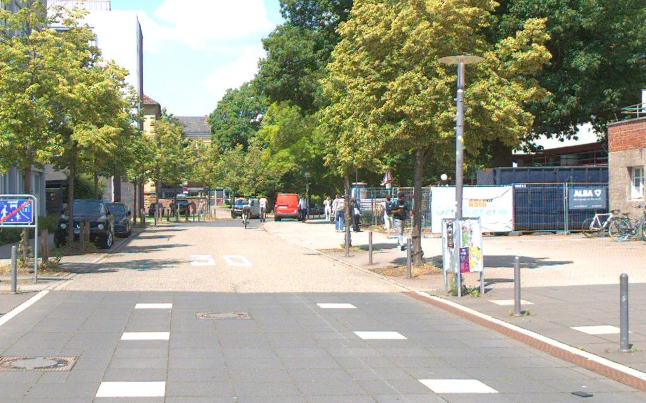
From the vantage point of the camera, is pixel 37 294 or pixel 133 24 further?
pixel 133 24

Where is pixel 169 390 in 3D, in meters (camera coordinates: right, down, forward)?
(-1.28, 1.50, 7.15)

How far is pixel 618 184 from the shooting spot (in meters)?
32.9

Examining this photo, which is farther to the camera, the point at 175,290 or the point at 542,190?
the point at 542,190

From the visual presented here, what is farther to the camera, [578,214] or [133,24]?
[133,24]

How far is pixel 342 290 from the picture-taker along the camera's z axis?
15.6m

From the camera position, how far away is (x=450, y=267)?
1518 centimetres

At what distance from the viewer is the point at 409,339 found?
1024 cm

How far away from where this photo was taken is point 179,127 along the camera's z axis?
58.9 metres

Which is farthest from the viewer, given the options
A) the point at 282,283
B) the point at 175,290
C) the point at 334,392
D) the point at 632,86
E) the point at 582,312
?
the point at 632,86

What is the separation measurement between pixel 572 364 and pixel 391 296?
6170mm

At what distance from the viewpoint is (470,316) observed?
12369mm

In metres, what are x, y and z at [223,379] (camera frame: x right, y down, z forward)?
(-0.89, 1.51, 7.67)

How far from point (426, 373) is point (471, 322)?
371cm

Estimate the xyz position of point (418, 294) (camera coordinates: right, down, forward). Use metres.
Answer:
(1.67, 1.56, 15.33)

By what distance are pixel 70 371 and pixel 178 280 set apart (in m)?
9.15

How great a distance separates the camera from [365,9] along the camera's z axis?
18671 mm

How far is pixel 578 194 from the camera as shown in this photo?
36168 millimetres

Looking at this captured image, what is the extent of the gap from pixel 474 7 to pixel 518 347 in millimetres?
10709

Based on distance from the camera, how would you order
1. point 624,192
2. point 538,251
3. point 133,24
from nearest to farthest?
point 538,251
point 624,192
point 133,24

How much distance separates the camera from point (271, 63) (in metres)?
46.9

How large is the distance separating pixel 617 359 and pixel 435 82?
984 cm

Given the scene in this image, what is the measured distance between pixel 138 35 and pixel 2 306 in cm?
6560
